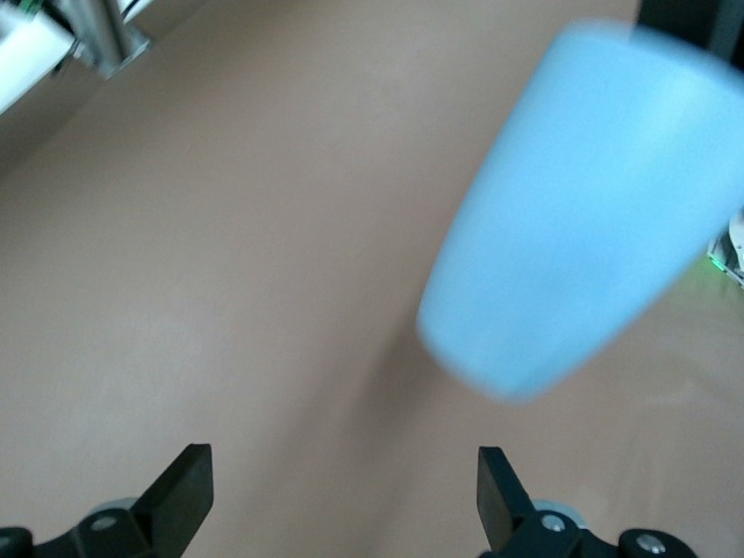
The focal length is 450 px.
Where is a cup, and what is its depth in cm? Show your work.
Pixel: (580, 209)
Edge pixels: (485, 160), (681, 271)
Apparent size = √((681 - 485)² + (271 - 160)²) = 225 px
Physical size ≈ 9.7 cm
Distance = focal length × physical size / apparent size = 450 × 9.7 / 225 = 19.4 cm
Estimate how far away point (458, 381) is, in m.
0.605
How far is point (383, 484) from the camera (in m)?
0.545
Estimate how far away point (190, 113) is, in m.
0.560
